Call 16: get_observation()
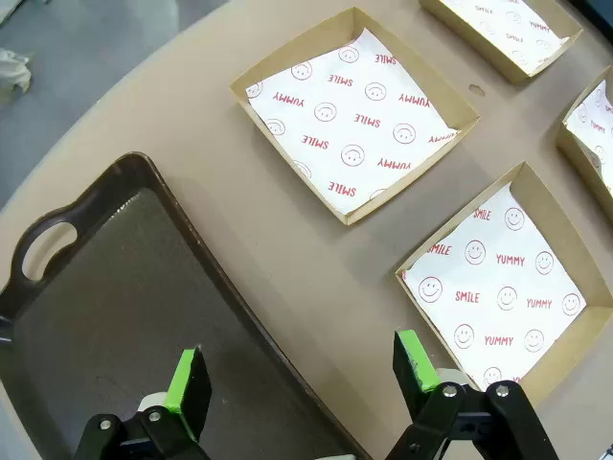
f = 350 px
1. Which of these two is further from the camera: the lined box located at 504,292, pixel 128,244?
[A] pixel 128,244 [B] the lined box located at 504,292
[A]
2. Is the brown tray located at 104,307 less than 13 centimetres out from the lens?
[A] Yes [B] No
[B]
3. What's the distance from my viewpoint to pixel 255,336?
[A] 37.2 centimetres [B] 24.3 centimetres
[B]
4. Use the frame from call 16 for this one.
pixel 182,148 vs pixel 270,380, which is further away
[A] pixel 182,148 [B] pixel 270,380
[A]
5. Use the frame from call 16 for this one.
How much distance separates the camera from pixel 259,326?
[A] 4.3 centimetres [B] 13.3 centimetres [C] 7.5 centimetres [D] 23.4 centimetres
[D]
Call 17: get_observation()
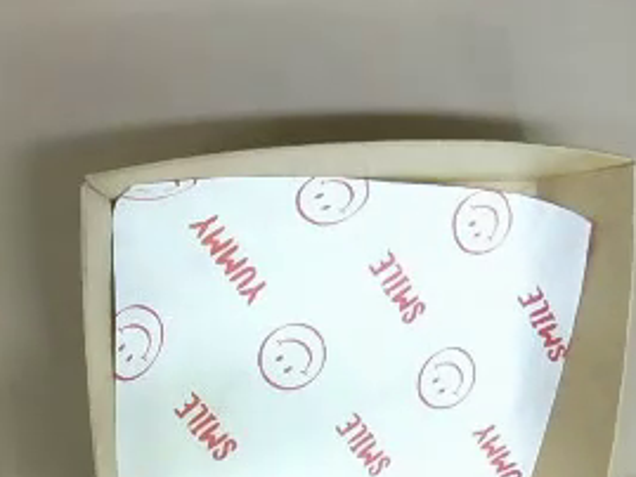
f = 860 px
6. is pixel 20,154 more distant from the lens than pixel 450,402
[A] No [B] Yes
[A]
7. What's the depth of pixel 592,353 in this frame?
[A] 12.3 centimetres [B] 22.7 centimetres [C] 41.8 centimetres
[B]
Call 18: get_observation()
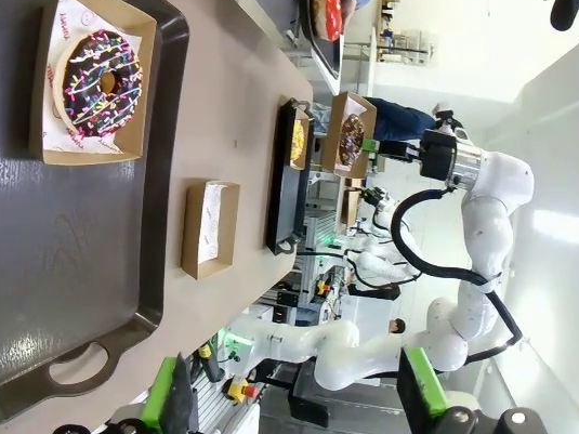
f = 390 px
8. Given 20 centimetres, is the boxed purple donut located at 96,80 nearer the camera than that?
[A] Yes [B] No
[B]
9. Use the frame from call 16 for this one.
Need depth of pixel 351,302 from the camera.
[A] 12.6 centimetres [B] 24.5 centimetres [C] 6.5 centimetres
[B]
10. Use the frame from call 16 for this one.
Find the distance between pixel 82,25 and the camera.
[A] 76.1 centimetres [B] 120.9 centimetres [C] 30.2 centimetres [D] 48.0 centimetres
[B]
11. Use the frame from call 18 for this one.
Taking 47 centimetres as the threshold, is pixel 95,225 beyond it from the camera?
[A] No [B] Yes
[A]
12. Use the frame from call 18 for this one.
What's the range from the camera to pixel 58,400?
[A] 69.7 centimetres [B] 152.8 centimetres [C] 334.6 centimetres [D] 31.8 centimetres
[D]
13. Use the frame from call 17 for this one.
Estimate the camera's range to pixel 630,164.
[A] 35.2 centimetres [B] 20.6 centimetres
[B]
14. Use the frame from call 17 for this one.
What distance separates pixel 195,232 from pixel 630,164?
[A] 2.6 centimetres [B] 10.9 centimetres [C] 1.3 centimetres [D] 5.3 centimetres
[B]
